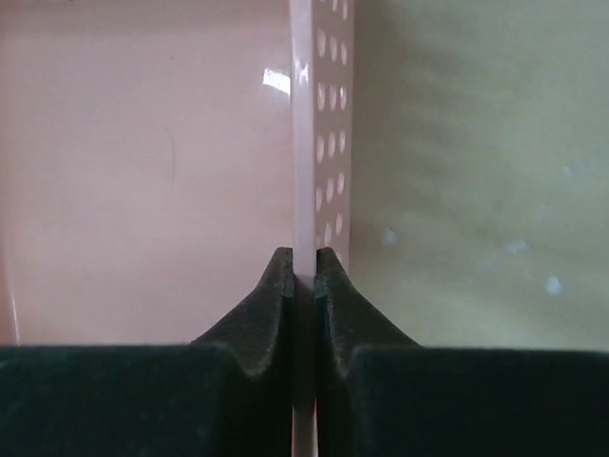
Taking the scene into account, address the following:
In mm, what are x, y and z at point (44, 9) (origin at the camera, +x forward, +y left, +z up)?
(234, 127, 107)

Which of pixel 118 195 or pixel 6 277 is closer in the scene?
pixel 118 195

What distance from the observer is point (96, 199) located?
25.2 centimetres

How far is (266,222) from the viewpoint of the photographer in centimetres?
22.9

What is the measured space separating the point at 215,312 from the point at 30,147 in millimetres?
130

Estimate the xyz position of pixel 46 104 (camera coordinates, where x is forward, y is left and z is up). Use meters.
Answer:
(0.246, 0.131, 0.063)

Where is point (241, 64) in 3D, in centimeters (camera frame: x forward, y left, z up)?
(21.5, 2.8, 7.3)

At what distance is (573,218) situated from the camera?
0.20 metres

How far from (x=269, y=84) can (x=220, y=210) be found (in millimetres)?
63

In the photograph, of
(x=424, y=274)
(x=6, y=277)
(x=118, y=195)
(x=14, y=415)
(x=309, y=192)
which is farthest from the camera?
(x=6, y=277)

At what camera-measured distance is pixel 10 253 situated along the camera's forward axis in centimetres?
27.4

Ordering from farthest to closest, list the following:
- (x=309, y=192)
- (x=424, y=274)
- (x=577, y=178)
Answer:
(x=424, y=274) > (x=577, y=178) > (x=309, y=192)

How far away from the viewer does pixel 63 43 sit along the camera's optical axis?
9.28 inches

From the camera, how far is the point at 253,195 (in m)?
0.23

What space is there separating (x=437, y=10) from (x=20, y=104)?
8.28 inches

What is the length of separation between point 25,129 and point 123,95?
0.205ft

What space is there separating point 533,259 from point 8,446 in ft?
0.69

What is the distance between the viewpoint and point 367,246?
0.23 metres

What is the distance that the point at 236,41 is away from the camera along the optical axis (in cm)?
21.3

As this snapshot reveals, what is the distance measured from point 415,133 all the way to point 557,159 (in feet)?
0.19

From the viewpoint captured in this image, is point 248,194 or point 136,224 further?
point 136,224

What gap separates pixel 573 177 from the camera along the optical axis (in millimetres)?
195

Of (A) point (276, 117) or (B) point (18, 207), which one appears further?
(B) point (18, 207)
